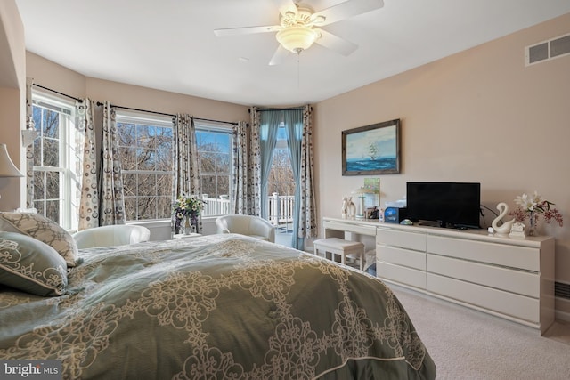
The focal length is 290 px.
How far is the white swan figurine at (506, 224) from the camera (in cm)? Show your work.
Endpoints: (502, 202), (502, 235)
Real size: about 31.5 cm
Apparent size = 235 - 202 = 33 px
Depth = focal length * real size / apparent size = 290 * 31.5 / 33 = 276.8 cm
